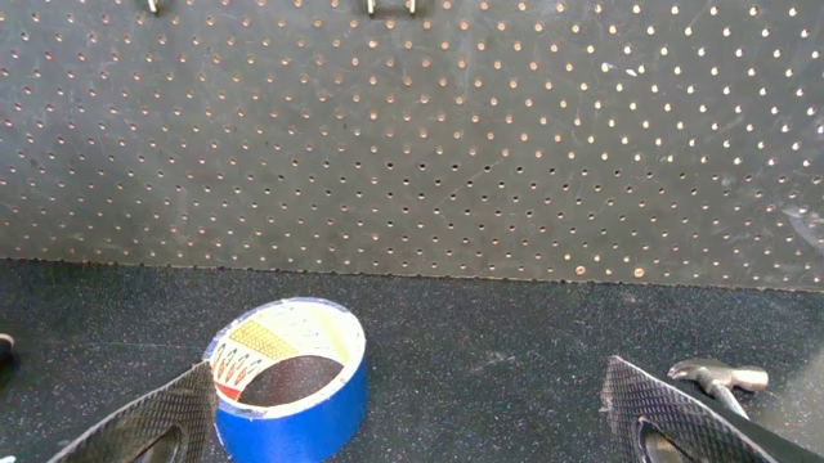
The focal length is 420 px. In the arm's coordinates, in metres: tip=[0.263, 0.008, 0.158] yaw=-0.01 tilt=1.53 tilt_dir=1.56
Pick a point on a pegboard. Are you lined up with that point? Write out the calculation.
Pegboard: pixel (515, 154)
Going straight down, the gripper lands: below the image
Gap right in the image ≈ 0.077 m
Gap up in the image ≈ 0.242 m
Image right, in the arm's axes = (cos(yaw), sin(yaw)) = (cos(-0.01), sin(-0.01)) = (1.000, -0.010)
Image up, in the arm's axes = (-sin(yaw), cos(yaw)) = (0.010, 1.000)
Move = gap right · image right + gap up · image up = 0.077 · (1.000, -0.010) + 0.242 · (0.010, 1.000) = (0.079, 0.241) m
Goal = tip + move = (0.263, 0.008) + (0.079, 0.241) = (0.342, 0.249) m
Distance to move = √(0.079² + 0.241²) = 0.254 m
Lined up (within 0.02 m)? 0.254 ≥ 0.02, so no
